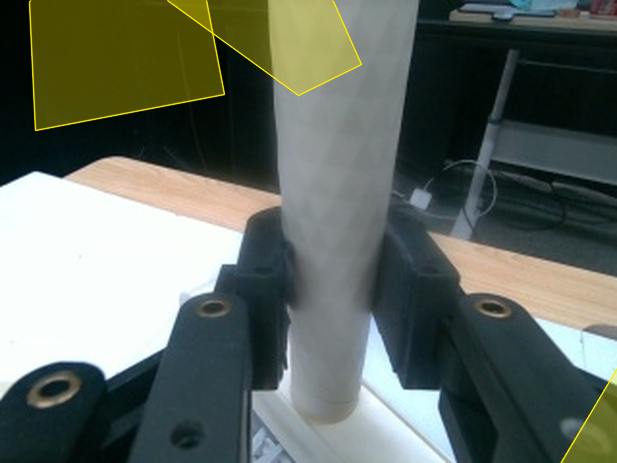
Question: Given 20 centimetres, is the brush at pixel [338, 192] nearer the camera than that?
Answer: yes

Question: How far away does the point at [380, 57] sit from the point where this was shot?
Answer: Roughly 6.5 centimetres.

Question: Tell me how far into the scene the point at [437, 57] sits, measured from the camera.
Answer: Roughly 144.6 centimetres from the viewpoint.

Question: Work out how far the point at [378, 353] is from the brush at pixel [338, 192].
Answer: They're about 19.6 centimetres apart.

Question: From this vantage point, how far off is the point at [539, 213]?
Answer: Approximately 166.0 centimetres.

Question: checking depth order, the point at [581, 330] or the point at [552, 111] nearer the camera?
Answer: The point at [581, 330] is closer to the camera.

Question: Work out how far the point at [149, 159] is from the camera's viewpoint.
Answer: Approximately 140.7 centimetres.

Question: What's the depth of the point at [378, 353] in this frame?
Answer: Approximately 25.2 centimetres.

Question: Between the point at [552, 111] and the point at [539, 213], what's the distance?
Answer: That's roughly 44.8 centimetres.

